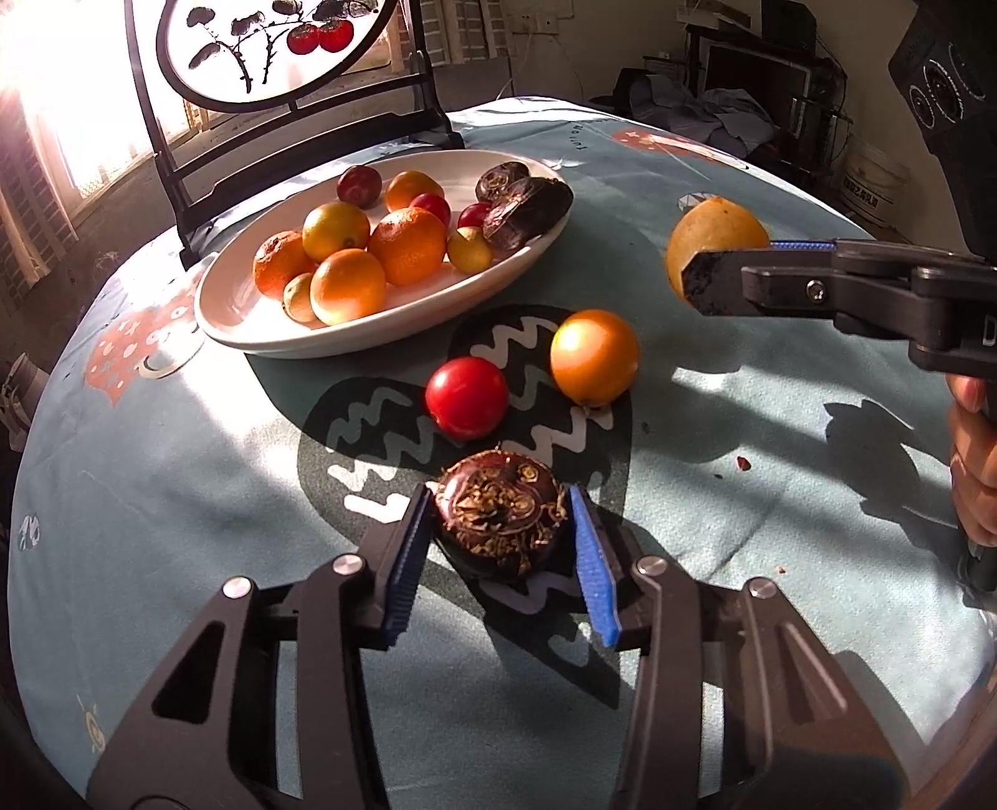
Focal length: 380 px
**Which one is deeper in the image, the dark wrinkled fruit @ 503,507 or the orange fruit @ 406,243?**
The orange fruit.

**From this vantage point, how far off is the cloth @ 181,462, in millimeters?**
144 mm.

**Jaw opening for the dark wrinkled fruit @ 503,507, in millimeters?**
37 mm.

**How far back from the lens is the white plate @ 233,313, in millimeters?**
197 mm.

